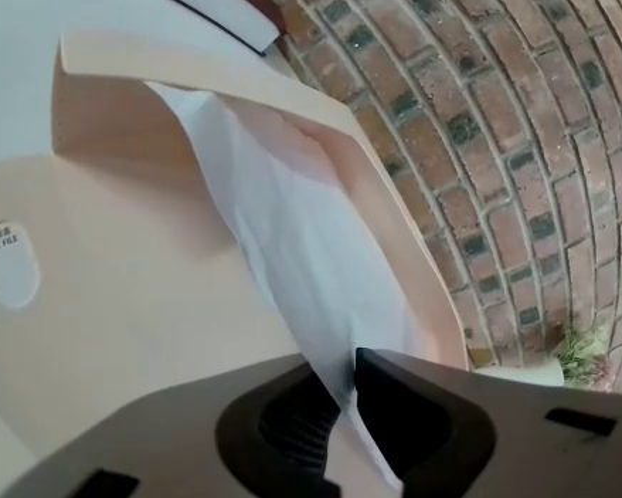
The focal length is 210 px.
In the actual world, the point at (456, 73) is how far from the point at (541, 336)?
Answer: It comes to 565 mm.
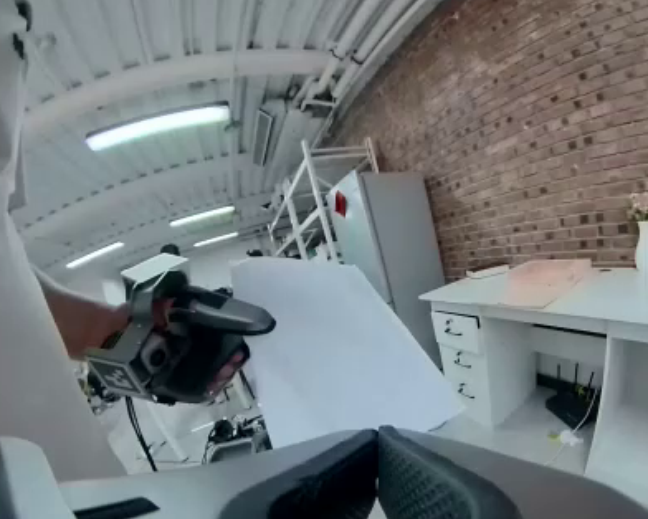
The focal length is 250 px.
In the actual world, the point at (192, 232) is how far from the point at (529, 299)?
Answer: It comes to 6489 mm.
